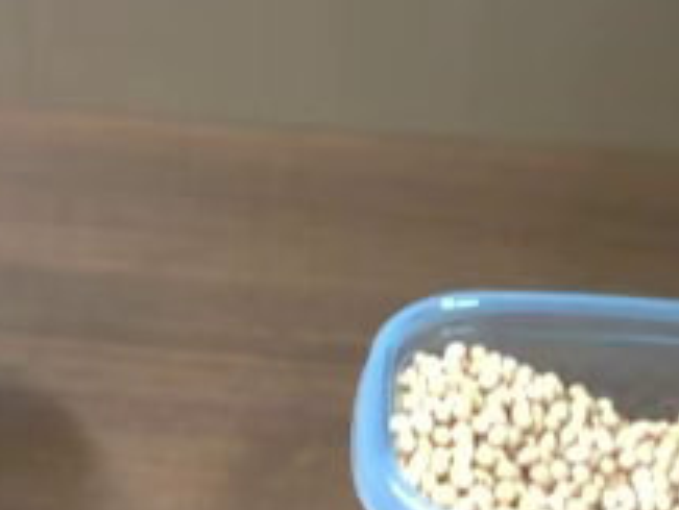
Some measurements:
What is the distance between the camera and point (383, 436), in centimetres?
28.3 centimetres
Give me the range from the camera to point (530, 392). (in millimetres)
327 millimetres
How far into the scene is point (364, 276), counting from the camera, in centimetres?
48.8 centimetres
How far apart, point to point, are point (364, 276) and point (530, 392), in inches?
6.7 inches
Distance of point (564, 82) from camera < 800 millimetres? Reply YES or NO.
YES
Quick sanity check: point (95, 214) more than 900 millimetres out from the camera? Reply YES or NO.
NO
